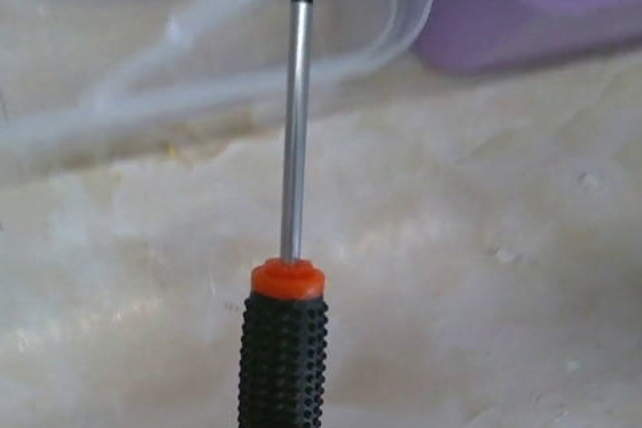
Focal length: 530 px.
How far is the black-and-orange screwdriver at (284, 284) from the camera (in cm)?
8.2
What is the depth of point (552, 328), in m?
0.217
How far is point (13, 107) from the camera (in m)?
0.187
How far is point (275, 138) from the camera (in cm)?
20.0
